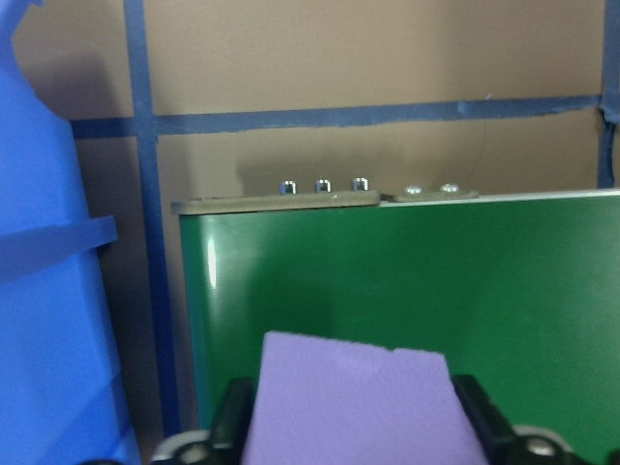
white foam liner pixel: no white foam liner in view
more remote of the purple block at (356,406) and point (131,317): point (131,317)
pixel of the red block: not in this picture
